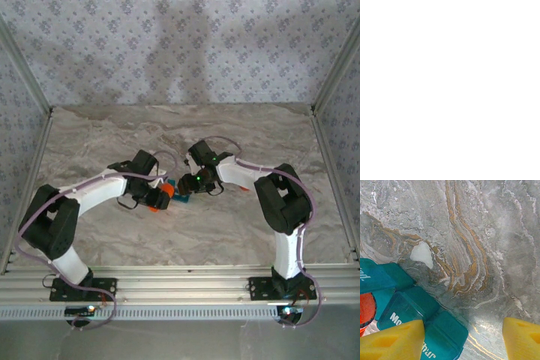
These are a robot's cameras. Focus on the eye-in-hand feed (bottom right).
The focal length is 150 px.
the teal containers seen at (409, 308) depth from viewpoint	9.9 cm
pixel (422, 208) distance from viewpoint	10.8 cm
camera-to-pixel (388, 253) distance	12.9 cm
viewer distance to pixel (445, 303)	11.3 cm
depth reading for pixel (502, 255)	9.0 cm
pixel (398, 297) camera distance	10.1 cm
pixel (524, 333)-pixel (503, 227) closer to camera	pixel (524, 333)
